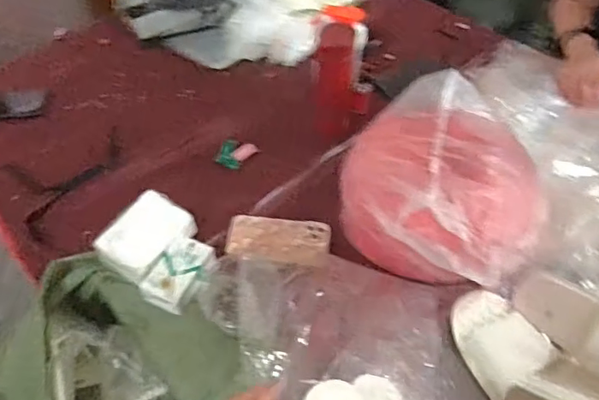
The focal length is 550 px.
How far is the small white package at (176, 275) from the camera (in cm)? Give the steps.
Edges: (203, 243), (154, 304)
Actual span across the view ≈ 11.8 cm
Span in pixels = √((203 - 154)² + (304 - 243)²) = 78 px
Depth = focal length × actual span / span in pixels = 550 × 11.8 / 78 = 83.2 cm
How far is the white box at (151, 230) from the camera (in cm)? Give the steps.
Edges: (113, 266), (177, 205)
Actual span across the view ≈ 14.1 cm
Span in pixels = √((177 - 113)² + (266 - 205)²) = 88 px
Depth = focal length × actual span / span in pixels = 550 × 14.1 / 88 = 88.1 cm
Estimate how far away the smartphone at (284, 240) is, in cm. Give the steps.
Edges: (226, 236), (330, 246)
Actual span across the view ≈ 17.1 cm
Span in pixels = √((330 - 226)² + (246 - 236)²) = 104 px
Depth = focal length × actual span / span in pixels = 550 × 17.1 / 104 = 90.4 cm
